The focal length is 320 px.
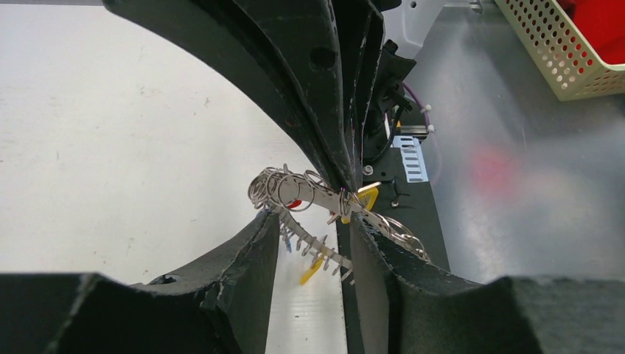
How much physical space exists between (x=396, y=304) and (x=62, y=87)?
54.8 cm

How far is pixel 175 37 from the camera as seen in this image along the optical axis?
91mm

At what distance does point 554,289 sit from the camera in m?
0.033

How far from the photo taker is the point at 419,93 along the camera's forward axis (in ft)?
1.604

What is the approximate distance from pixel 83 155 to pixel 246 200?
21.6 cm

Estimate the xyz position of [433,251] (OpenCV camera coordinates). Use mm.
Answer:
(140, 86, 382)

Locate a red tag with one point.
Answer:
(294,203)

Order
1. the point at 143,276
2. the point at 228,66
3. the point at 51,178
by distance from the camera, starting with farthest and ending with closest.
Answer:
1. the point at 51,178
2. the point at 143,276
3. the point at 228,66

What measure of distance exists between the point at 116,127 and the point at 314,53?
1.373 feet

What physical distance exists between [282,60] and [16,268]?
1.356 feet

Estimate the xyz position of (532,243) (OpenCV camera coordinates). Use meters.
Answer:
(0.271, 0.080, 0.397)

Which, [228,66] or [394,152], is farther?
[394,152]

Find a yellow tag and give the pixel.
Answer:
[367,195]

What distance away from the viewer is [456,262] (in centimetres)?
37.8

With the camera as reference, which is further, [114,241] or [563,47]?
[563,47]

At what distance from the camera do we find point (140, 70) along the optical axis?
460 mm

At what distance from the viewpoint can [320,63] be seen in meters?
0.099

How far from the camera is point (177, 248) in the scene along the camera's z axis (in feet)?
1.180

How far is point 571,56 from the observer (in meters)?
0.468
